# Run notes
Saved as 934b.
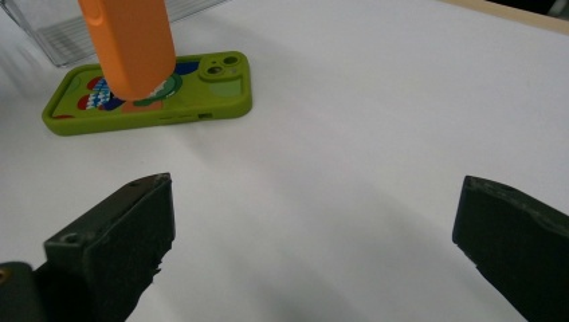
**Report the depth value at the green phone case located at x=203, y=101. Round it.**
22 centimeters

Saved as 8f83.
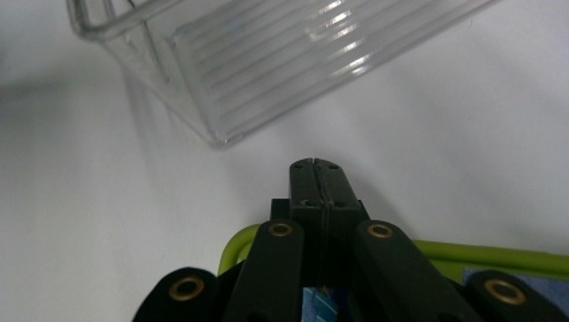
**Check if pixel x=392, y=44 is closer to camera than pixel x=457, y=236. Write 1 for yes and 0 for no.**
0

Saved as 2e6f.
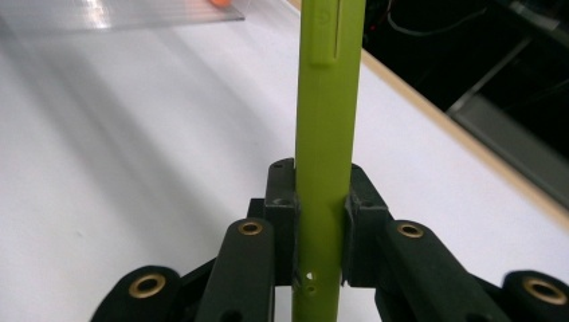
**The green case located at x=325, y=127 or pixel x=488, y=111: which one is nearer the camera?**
the green case located at x=325, y=127

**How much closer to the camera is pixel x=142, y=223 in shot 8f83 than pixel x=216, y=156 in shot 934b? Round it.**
6 centimeters

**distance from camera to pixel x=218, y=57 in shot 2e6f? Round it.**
28 centimeters

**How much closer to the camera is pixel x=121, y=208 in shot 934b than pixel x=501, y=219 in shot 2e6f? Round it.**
22 centimeters

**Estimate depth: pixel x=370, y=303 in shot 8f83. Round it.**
6 centimeters

